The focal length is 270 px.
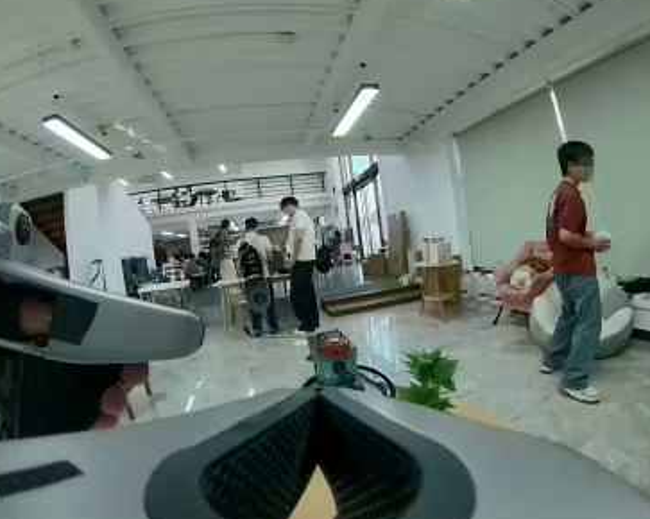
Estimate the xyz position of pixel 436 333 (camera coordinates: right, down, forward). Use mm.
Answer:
(1218, 818, 2799)

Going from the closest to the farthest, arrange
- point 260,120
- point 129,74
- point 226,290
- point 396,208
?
point 129,74 → point 260,120 → point 226,290 → point 396,208

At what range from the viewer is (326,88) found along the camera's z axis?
8.811ft

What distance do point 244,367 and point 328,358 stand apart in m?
1.168

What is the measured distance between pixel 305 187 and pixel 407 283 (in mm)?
2844

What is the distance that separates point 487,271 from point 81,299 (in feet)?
13.524

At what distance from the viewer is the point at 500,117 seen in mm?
2906

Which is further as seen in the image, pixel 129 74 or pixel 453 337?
pixel 453 337

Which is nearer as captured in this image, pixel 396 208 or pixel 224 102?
pixel 224 102

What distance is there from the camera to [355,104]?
8.579 ft

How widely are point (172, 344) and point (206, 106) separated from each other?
3.507 meters

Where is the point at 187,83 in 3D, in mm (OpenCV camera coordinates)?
(-1383, -1775, 2247)

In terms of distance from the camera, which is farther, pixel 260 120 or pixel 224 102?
pixel 260 120

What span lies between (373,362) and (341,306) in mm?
1805

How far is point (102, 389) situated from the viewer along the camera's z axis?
11.8cm

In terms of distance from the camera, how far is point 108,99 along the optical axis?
2081mm

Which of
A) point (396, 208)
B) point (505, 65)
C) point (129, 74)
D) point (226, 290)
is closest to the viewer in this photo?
point (129, 74)

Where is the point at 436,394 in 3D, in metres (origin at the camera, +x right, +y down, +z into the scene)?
(0.329, 0.402, 0.724)

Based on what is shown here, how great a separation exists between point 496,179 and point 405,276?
2278mm

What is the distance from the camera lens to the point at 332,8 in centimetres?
159.8

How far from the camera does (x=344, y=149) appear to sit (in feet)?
14.732

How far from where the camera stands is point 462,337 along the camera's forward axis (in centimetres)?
255.4

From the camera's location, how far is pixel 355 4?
1.585 metres
